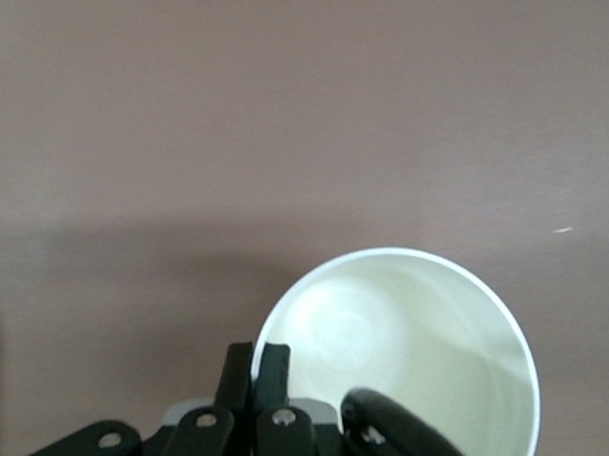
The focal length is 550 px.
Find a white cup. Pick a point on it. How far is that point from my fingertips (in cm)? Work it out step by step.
Where the fingertips would meet: pixel (256, 372), depth ≈ 16.4 cm
White cup: pixel (398, 323), depth ≈ 19.4 cm
Forward = object depth − fingertip depth = 19.4 − 16.4 = 3.0 cm
Right of the fingertips ≈ 4.8 cm
Down from the fingertips ≈ -0.7 cm
Straight-line distance = √(forward² + right² + down²) = √(3.0² + 4.8² + (-0.7)²) = 5.7 cm
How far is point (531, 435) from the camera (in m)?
0.143
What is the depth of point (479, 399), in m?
0.165
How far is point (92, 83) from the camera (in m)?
0.314
